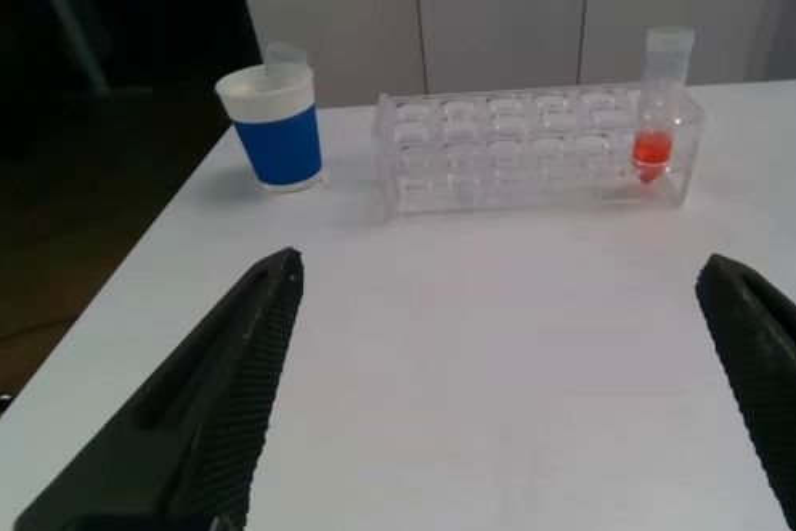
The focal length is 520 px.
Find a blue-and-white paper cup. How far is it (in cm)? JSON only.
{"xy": [284, 166], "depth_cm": 44.3}
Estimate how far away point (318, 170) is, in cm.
46.6
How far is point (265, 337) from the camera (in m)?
0.10
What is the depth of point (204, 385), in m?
0.08
